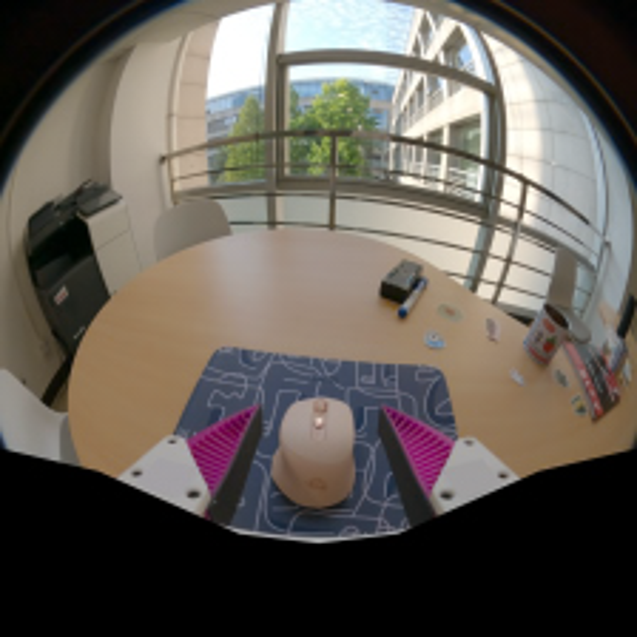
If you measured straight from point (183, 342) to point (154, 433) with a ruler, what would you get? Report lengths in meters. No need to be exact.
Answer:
Roughly 0.15 meters.
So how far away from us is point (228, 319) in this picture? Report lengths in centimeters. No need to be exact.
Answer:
Roughly 37 centimeters from the viewpoint.
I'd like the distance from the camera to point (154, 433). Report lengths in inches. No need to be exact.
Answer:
About 8 inches.
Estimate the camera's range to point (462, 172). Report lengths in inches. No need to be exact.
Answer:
Close to 48 inches.
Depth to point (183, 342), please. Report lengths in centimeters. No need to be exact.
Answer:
Estimated at 33 centimeters.
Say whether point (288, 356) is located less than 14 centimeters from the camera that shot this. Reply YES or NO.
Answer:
NO
